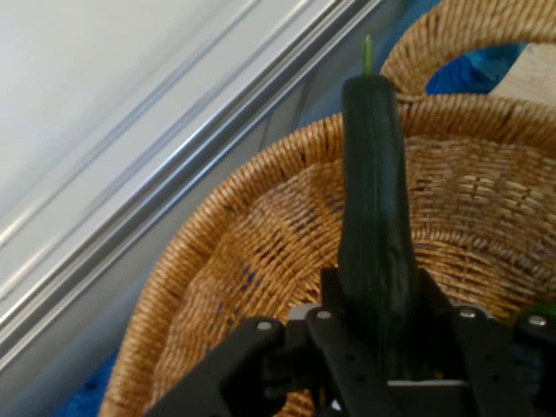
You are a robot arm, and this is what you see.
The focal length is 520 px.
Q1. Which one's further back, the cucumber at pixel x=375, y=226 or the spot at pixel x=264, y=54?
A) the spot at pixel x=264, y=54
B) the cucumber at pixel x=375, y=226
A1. A

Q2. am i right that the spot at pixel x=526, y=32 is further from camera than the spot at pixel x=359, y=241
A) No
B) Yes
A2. B

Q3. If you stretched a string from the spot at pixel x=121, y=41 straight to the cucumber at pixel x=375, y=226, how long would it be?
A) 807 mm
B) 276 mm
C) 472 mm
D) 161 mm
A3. B

